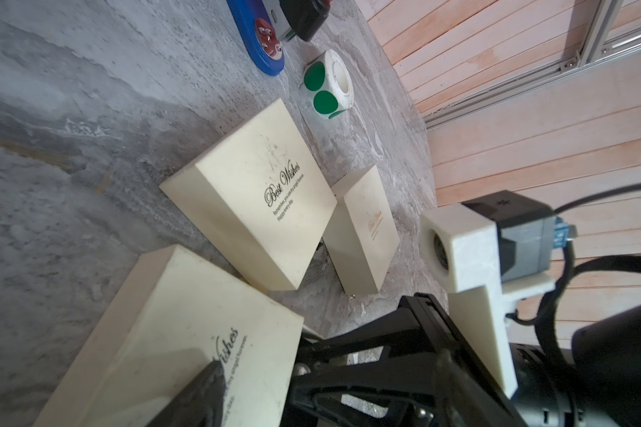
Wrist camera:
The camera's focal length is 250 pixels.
Question: How far must I push the gripper forward so the fingertips line up with the small box at [361, 238] in centimetres?
Answer: 12.3

Question: For the next grasp on the small box at [361, 238], shift left or shift right?
Answer: right

